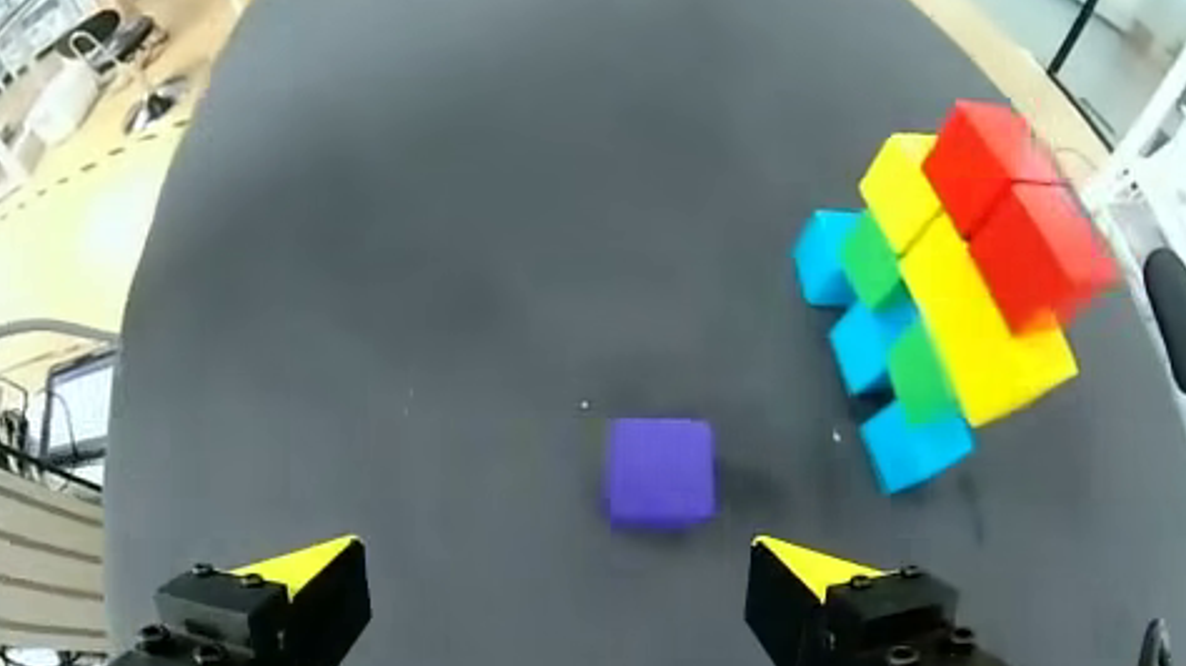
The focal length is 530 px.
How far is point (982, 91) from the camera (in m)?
0.314
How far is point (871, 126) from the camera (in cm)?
27.1
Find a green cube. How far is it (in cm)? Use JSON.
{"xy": [869, 264], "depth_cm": 17.0}
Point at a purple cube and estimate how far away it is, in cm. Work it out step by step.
Position in the image: (656, 459)
Opposite edges: (604, 474), (714, 474)
Apparent size = 714 - 604 = 110 px
Actual size ≈ 3.2 cm
Distance from the camera = focal length · actual size / apparent size = 530 · 3.2 / 110 = 15.4 cm
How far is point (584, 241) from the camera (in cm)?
22.2
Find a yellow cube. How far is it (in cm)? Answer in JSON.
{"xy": [902, 201], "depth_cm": 14.3}
